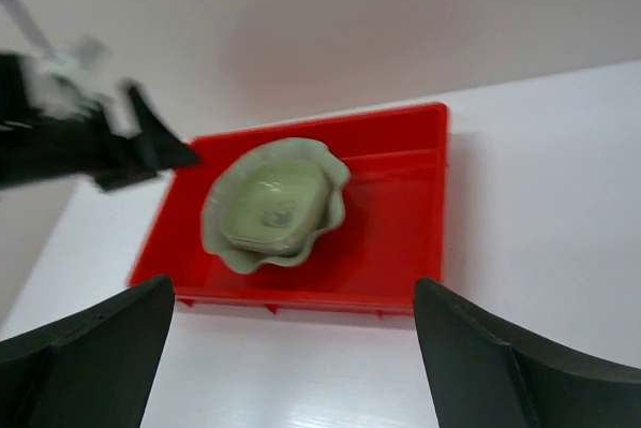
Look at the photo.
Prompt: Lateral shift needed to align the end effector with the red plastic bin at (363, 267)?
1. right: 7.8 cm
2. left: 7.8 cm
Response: 1.

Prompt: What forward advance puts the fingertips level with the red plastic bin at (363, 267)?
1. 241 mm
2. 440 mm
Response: 1.

